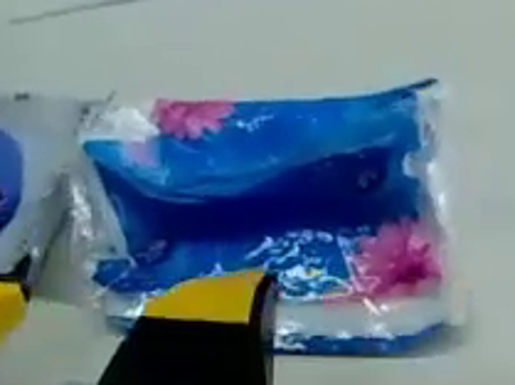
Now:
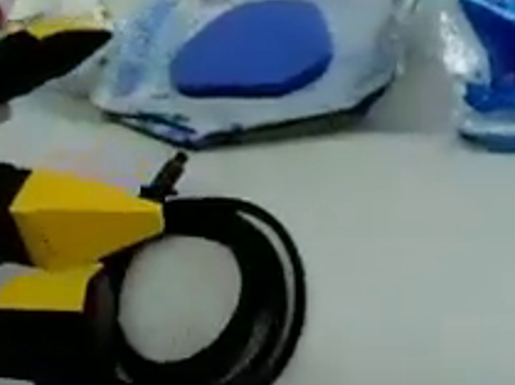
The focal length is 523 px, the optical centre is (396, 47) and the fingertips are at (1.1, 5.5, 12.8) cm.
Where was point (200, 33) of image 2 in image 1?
out of view
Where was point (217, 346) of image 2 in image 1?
out of view
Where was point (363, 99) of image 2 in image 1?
[17, 265]
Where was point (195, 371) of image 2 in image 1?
out of view
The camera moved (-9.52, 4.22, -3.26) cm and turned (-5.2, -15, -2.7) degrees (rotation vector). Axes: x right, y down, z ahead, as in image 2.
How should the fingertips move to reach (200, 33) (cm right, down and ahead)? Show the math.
Match in image 1: out of view, so can't triangulate
Depth ~ 31.9 cm
Right of the camera ~ -12.5 cm
Down from the camera ~ -0.9 cm
From the fingertips = (right, down, depth) - fingertips = (-12.5, -0.9, 31.9) - (1.1, 5.5, 12.8) = (-13.6, -6.4, 19.1) cm
Is that point where the fingertips would close? no
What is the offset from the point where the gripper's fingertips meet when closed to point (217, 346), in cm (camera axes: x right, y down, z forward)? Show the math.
Match in image 1: out of view, so can't triangulate
Depth ~ 16.3 cm
Right of the camera ~ -6.7 cm
Down from the camera ~ 11.1 cm
From the fingertips = (right, down, depth) - fingertips = (-6.7, 11.1, 16.3) - (1.1, 5.5, 12.8) = (-7.8, 5.6, 3.5) cm
Is that point where the fingertips would close? no
